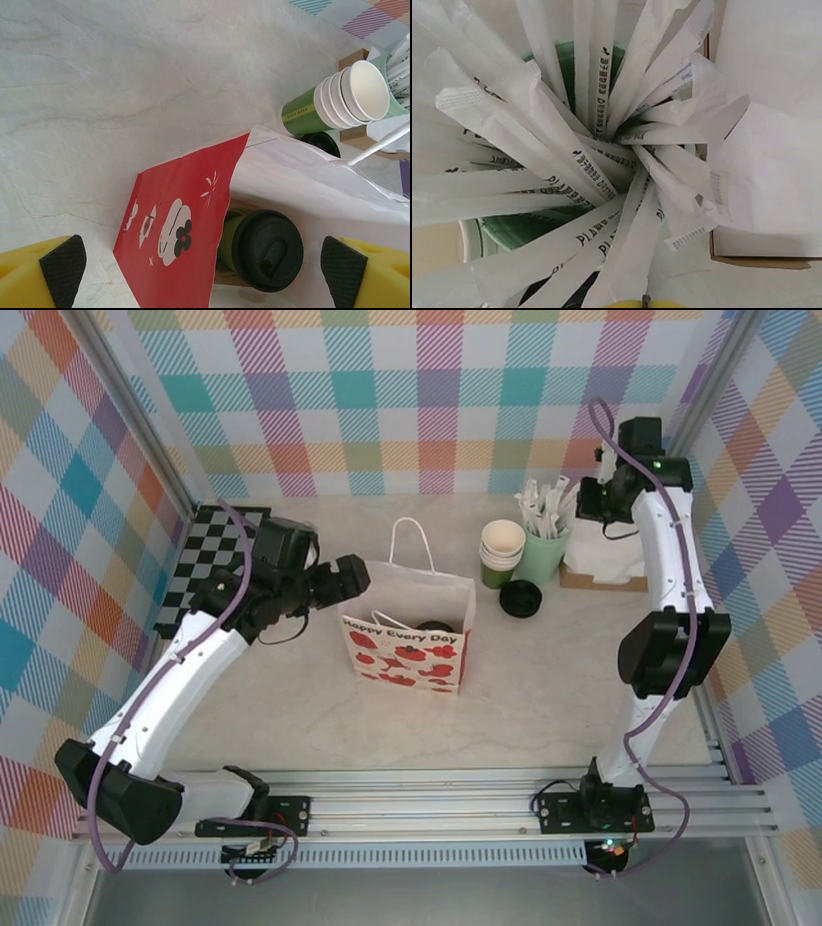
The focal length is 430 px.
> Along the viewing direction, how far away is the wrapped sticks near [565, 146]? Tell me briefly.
About 6.0 inches from the camera.
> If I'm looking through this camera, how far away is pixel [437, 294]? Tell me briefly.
It's about 4.9 inches away.
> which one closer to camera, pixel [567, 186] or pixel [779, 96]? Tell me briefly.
Pixel [567, 186] is closest.
